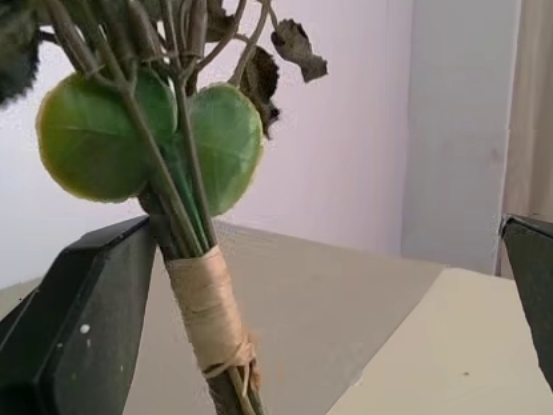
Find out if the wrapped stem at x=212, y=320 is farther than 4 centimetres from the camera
Yes.
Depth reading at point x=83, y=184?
9.7 centimetres.
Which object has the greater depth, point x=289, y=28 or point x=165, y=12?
Point x=289, y=28.
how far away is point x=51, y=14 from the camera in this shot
9.6 centimetres.
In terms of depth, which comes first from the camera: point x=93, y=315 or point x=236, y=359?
Point x=93, y=315.
